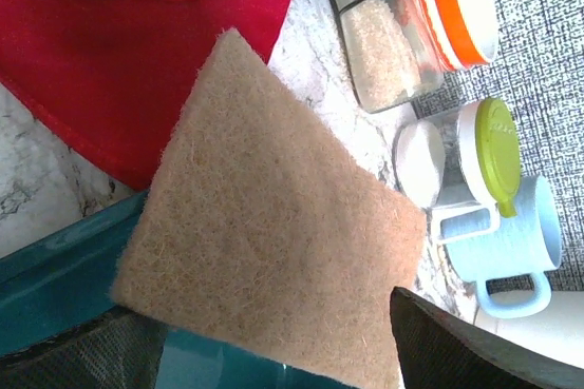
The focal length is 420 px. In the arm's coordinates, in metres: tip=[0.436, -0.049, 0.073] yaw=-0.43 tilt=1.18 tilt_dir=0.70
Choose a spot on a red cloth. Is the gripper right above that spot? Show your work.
Red cloth: pixel (100, 63)
Where the gripper would land: (265, 294)
Offset right in the picture: about -0.041 m
Offset up in the picture: about 0.094 m
Picture right, in the arm's axes = (cos(yaw), sin(yaw)) = (cos(-0.43), sin(-0.43)) = (0.909, -0.417)
Picture up, in the arm's axes = (-sin(yaw), cos(yaw)) = (0.417, 0.909)
Move = offset right * picture right + offset up * picture up = -0.041 * (0.909, -0.417) + 0.094 * (0.417, 0.909) = (0.002, 0.103) m
Target = tip + move = (0.436, -0.049) + (0.002, 0.103) = (0.438, 0.054) m
Length of the move = sqrt(0.002^2 + 0.103^2) = 0.103 m
Lined up (within 0.02 m)? 0.103 >= 0.02, so no
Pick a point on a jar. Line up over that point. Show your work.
Jar: pixel (457, 156)
Where the gripper would land: (265, 294)
Offset right in the picture: about 0.218 m
Offset up in the picture: about 0.108 m
Picture right, in the arm's axes = (cos(yaw), sin(yaw)) = (cos(-0.43), sin(-0.43)) = (0.909, -0.417)
Picture up, in the arm's axes = (-sin(yaw), cos(yaw)) = (0.417, 0.909)
Move = offset right * picture right + offset up * picture up = 0.218 * (0.909, -0.417) + 0.108 * (0.417, 0.909) = (0.243, 0.007) m
Target = tip + move = (0.436, -0.049) + (0.243, 0.007) = (0.679, -0.042) m
Length of the move = sqrt(0.243^2 + 0.007^2) = 0.243 m
Already lined up (within 0.02 m)? 0.243 >= 0.02, so no
